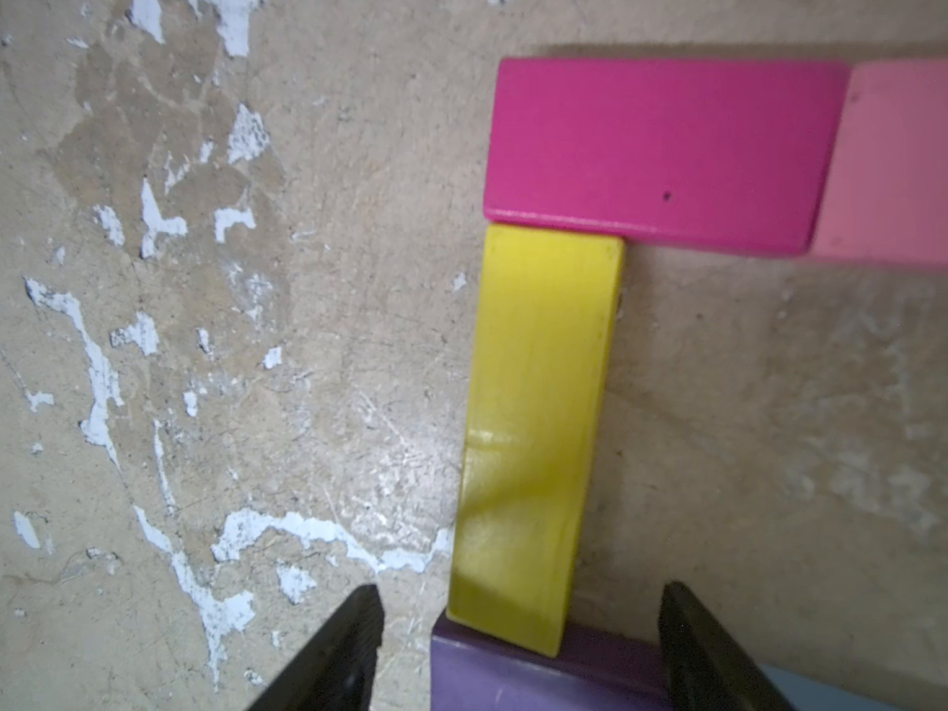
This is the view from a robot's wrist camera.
Query: Need to know how long the yellow spine block at (535,436) is before moving on. Roughly is fine. Reply in plain English.
Result: Roughly 3 inches.
Query: depth check: the magenta block at (657,149) vs the purple block at (543,687), which is farther
Reply in plain English.
Result: That's the purple block.
Query: How wide do my fingers need to spread to hold the yellow spine block at (535,436)? Roughly is fine. Reply in plain English.
Result: Probably around 1 inch.
